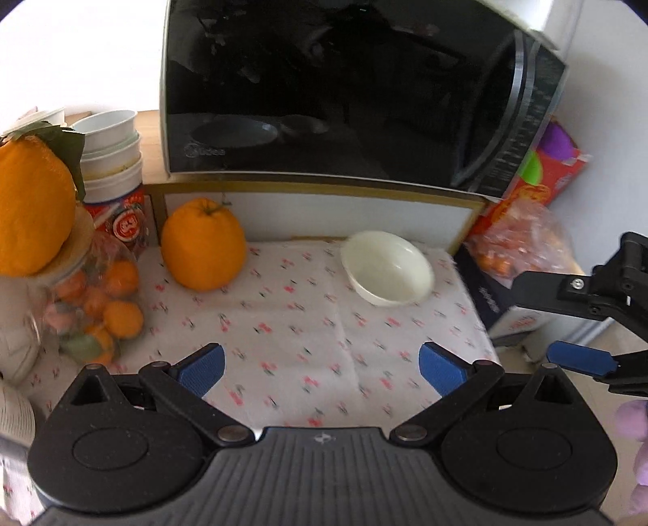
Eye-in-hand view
> Depth to the microwave @ (357, 92), please. Reply in plain English.
246 mm.
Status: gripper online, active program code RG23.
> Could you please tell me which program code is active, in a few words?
Program code RG23
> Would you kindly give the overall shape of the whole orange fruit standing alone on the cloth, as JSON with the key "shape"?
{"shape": "round"}
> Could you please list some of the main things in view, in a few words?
Microwave, oranges, white bowls, patterned cloth
> Q: distance between the microwave @ (357, 92) and the white bowl @ (386, 268)? Reply in plain English.
It's about 223 mm.
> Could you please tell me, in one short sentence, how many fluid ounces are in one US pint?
One US pint contains 16 US fluid ounces.
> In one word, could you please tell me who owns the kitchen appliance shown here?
Unknown
